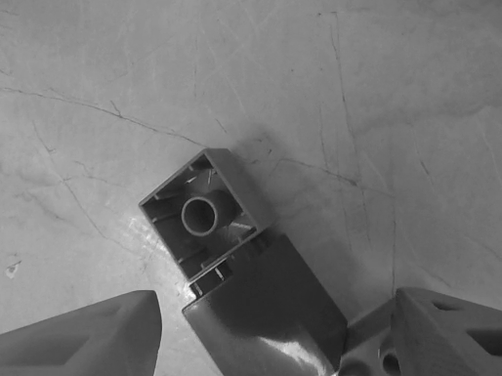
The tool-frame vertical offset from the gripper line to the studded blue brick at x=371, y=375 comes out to three centimetres down.
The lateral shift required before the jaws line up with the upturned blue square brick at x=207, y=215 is two centimetres left.
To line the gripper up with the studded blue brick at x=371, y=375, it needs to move three centimetres right.
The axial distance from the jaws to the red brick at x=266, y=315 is one centimetre.
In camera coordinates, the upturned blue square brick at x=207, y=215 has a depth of thirteen centimetres.
